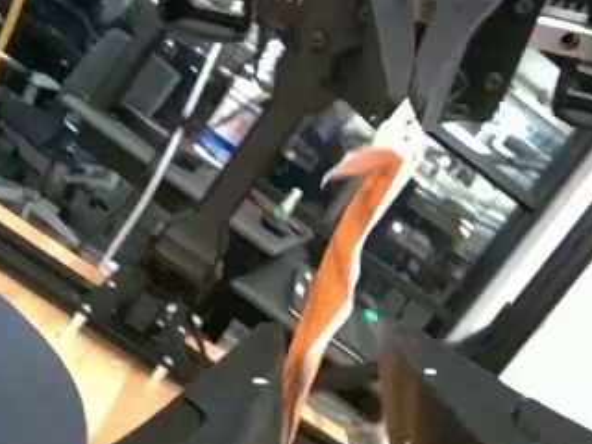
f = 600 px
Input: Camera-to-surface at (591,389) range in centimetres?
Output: approx. 329.7 centimeters
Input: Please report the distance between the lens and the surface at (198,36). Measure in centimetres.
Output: approx. 22.5 centimeters
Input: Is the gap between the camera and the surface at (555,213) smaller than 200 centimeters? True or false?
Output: false
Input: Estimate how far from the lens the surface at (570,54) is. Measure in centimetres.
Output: approx. 20.6 centimeters
